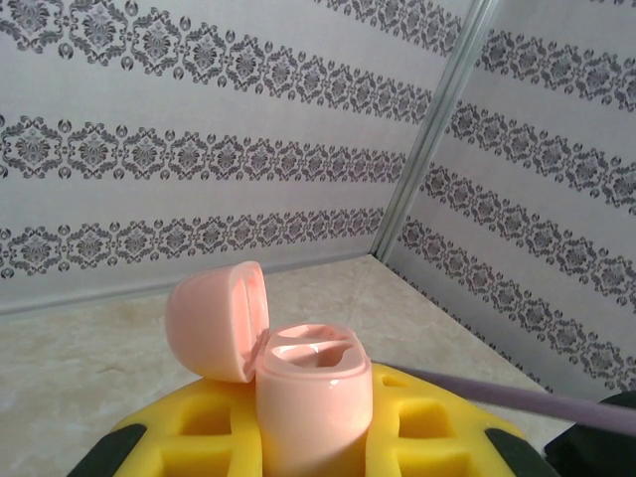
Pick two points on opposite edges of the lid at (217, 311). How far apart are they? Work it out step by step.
True size ≈ 2.0 cm
Edges: (217, 269), (217, 380)
Size in pixels = 380 - 269 = 111 px
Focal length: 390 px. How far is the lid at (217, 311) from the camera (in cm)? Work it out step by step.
Depth = focal length × true size / size in pixels = 390 × 2.0 / 111 = 7.0 cm
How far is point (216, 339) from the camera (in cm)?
6.7
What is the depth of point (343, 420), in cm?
6.1
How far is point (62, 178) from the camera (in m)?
0.456
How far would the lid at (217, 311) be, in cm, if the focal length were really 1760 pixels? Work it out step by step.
Depth = focal length × true size / size in pixels = 1760 × 2.0 / 111 = 31.7 cm
